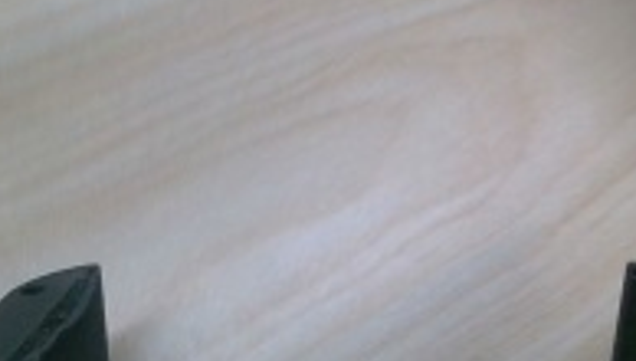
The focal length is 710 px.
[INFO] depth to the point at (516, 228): 0.13 meters.
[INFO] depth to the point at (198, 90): 0.14 meters.
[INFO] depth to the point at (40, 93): 0.13 meters.
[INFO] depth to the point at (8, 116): 0.13 meters.
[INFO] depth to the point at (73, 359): 0.08 meters.
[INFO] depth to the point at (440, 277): 0.12 meters.
